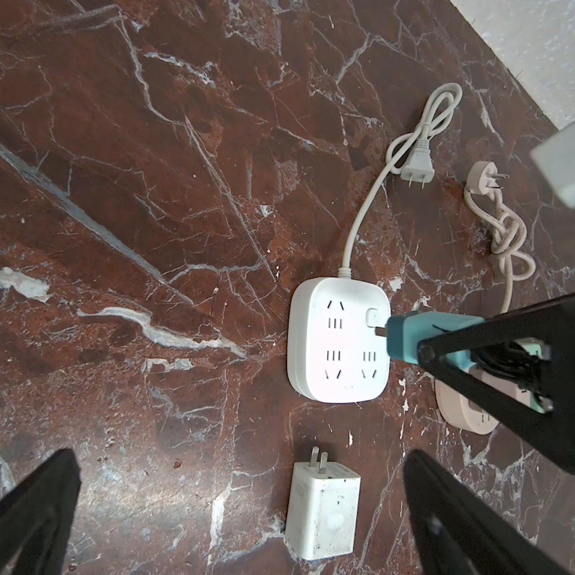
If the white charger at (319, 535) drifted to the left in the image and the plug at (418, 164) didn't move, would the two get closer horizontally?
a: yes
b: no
b: no
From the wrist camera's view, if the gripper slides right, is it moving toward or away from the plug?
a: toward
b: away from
a: toward
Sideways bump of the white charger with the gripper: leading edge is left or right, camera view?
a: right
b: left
a: right
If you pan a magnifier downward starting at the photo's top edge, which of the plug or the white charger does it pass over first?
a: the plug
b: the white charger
a: the plug
